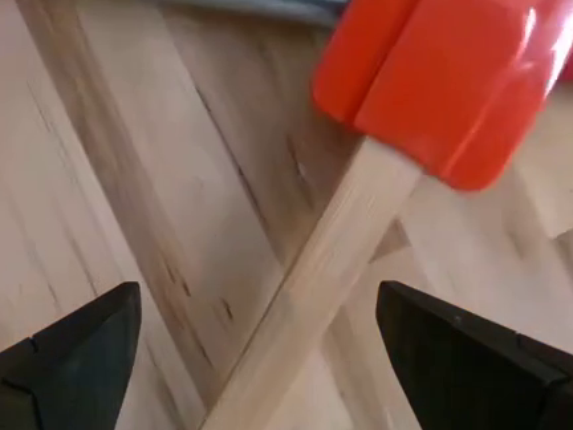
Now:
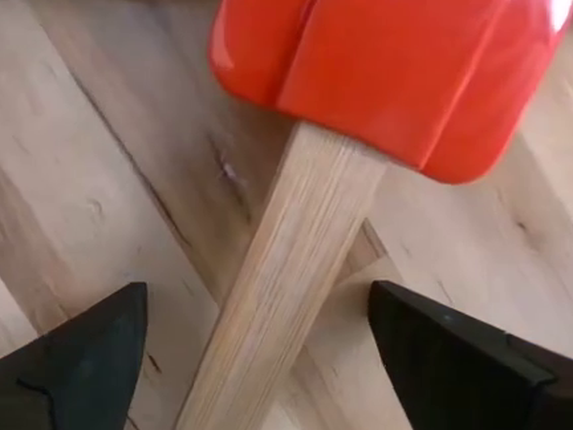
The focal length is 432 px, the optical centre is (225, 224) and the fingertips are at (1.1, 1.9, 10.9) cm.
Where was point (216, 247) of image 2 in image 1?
[285, 224]
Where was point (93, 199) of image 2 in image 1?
[198, 179]
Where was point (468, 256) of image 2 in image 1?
[468, 254]
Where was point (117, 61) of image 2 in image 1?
[230, 86]
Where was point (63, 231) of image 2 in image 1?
[172, 200]
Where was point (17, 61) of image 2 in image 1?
[157, 76]
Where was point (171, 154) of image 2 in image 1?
[260, 154]
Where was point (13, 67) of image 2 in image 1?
[153, 79]
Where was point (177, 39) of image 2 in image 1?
[275, 73]
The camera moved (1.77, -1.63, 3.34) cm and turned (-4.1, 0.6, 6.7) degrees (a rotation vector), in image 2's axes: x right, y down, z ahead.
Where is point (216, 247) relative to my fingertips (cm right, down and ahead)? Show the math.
In image 1: (285, 224)
Lens distortion: small
Corrected for the turn = (285, 224) rotated by (4.1, -0.6, -6.7) degrees = (278, 186)
Shift in x = 278 - 216 = 62 px
Pixels from centre = 278 - 225 = 53 px
Depth = (focal length × move right - pixels from centre × move ahead) / shift = (432 × 1.77 - 53 × 3.34) / 62 = (764.64 - 177.02) / 62 = 587.62 / 62 = 9.5 cm
Right of the camera = (x - centre x) × depth / focal length = (216 - 225) × 9.5 / 432 = -0.2 cm
Down from the camera = (y - centre y) × depth / focal length = (247 - 224) × 9.5 / 432 = 0.5 cm
Offset = (right, down, depth) - fingertips = (-0.2, 0.5, 9.5) - (1.1, 1.9, 10.9) = (-1.3, -1.4, -1.4) cm
Between the fingers? maybe
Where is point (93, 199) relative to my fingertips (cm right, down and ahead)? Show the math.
In image 1: (198, 179)
Lens distortion: small
Corrected for the turn = (198, 179) rotated by (4.1, -0.6, -6.7) degrees = (186, 151)
Shift in x = 186 - 93 = 93 px
Pixels from centre = 186 - 225 = -39 px
Depth = (focal length × move right - pixels from centre × move ahead) / shift = (432 × 1.77 - (-39) × 3.34) / 93 = (764.64 - (-130.26)) / 93 = 894.9 / 93 = 9.6 cm
Right of the camera = (x - centre x) × depth / focal length = (93 - 225) × 9.6 / 432 = -2.9 cm
Down from the camera = (y - centre y) × depth / focal length = (199 - 224) × 9.6 / 432 = -0.6 cm
Offset = (right, down, depth) - fingertips = (-2.9, -0.6, 9.6) - (1.1, 1.9, 10.9) = (-4.0, -2.5, -1.3) cm
Between the fingers? no
